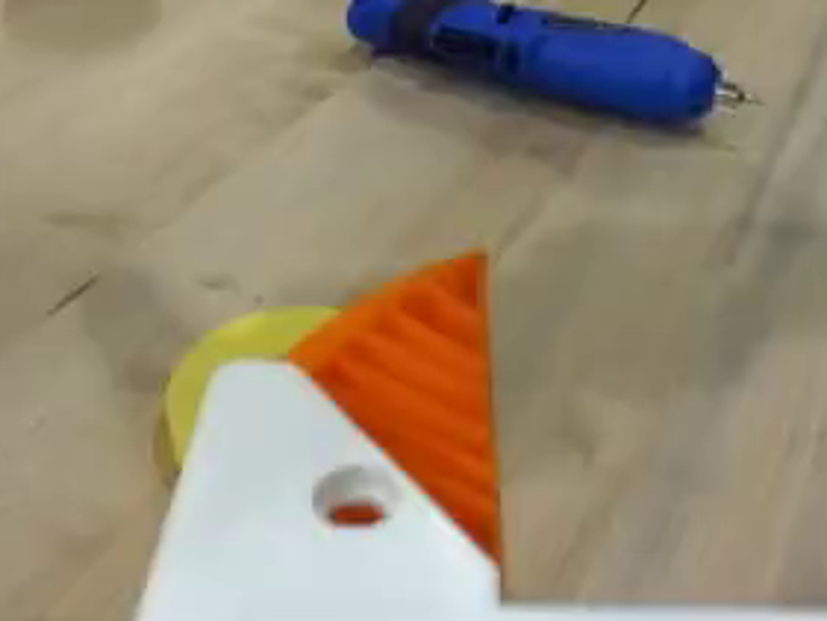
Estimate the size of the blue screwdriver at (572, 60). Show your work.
Real size ≈ 22.9 cm
Opposite edges: (347, 16), (748, 96)
Size in pixels = sqrt((748 - 347)^2 + (96 - 16)^2) = 409 px
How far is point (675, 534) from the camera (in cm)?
35.3
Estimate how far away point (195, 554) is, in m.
0.119
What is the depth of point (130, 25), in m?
0.614
